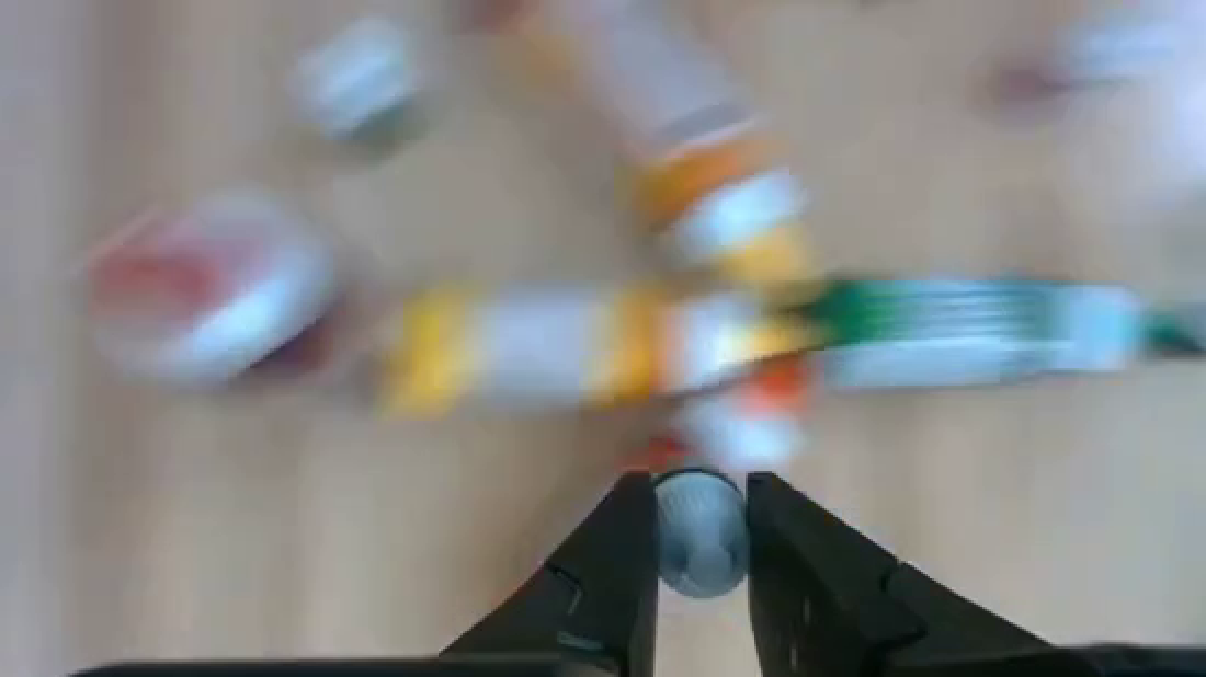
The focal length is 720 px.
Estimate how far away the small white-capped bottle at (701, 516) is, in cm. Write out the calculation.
Physical span ≈ 1.8 cm
Edge pixels: (699, 469), (706, 598)
Apparent span = sqrt((706 - 699)^2 + (598 - 469)^2) = 129 px
Depth = focal length * physical span / apparent span = 720 * 1.8 / 129 = 10.0 cm
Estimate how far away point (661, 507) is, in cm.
9.8
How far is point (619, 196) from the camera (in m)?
0.23
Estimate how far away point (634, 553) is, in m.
0.08
